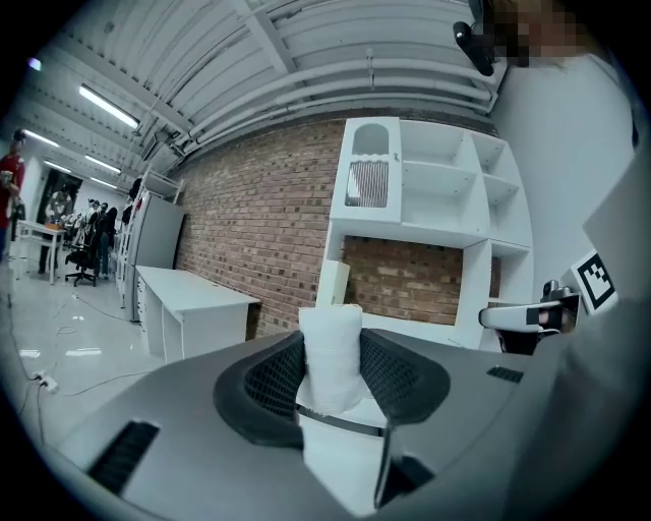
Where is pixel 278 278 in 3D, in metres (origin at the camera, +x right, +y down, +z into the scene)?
(-0.337, 0.129, 1.038)

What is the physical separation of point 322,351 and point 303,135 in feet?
5.220

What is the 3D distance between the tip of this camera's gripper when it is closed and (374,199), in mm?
621

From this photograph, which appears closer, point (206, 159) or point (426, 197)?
point (426, 197)

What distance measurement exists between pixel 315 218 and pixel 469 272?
3.091ft

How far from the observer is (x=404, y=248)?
2.733 feet

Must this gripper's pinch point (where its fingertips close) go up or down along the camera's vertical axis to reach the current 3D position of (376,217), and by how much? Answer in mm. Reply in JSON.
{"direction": "up", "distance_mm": 225}

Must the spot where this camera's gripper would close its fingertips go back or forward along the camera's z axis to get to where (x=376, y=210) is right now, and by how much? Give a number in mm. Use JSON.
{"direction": "forward", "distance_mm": 481}

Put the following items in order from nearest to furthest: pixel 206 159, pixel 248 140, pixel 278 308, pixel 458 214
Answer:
pixel 458 214
pixel 278 308
pixel 248 140
pixel 206 159

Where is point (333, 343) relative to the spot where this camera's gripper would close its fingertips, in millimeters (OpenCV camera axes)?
(-4, -4, -26)

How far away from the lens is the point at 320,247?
980mm

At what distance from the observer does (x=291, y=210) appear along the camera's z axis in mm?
1072

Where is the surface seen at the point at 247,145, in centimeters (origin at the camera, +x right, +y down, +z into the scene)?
(-87.0, -127.0, 135.3)

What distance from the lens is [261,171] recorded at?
1214 millimetres

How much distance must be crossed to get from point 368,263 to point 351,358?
32.82 inches

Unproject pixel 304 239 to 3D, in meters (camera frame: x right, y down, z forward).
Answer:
(-0.147, -0.136, 1.016)

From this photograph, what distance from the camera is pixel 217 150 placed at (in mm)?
1542

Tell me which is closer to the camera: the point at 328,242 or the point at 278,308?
the point at 328,242

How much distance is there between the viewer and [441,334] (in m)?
0.647

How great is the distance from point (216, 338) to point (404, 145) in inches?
63.37

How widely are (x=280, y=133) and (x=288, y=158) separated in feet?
1.360

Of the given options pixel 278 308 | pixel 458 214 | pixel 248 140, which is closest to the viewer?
pixel 458 214

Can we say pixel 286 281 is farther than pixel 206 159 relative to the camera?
No

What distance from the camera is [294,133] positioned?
46.61 inches

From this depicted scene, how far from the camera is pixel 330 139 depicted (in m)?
1.065

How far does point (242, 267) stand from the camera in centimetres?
113.6

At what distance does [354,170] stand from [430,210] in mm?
491
